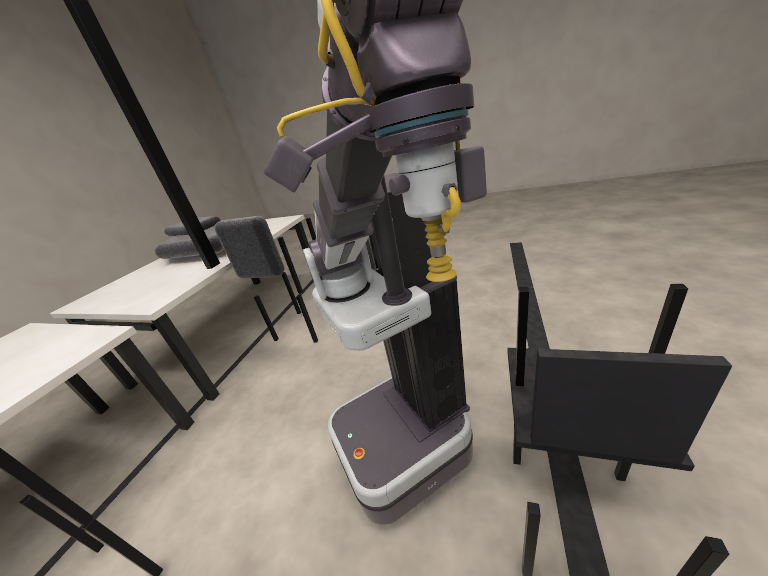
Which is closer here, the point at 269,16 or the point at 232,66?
the point at 269,16

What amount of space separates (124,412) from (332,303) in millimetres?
2179

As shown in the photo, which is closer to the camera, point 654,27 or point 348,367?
point 348,367

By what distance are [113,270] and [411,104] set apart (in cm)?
503.1

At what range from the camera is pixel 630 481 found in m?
1.184

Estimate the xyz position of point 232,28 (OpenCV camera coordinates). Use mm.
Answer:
(-2456, -4206, 4842)

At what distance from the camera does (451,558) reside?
1.085m

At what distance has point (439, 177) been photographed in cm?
19.6

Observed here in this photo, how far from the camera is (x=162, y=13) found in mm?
4464

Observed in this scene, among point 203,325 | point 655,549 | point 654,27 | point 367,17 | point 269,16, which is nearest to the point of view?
point 367,17

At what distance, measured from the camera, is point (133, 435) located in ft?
6.177

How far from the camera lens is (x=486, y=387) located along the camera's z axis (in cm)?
169.4

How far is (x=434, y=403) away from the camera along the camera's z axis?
3.914 ft

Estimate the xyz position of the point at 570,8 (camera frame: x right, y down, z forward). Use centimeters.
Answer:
(232.1, -347.9, 371.8)

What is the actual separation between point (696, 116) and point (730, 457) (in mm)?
4831

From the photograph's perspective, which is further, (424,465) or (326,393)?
(326,393)

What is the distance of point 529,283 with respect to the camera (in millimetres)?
2499

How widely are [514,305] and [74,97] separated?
5.312 metres

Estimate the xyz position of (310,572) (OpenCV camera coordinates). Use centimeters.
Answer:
(-27.7, 107.4, 112.7)

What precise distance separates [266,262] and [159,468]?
1.287 m

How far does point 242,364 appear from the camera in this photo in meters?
2.296

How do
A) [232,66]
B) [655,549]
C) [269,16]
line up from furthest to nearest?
[232,66]
[269,16]
[655,549]

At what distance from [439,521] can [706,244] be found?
3.107m
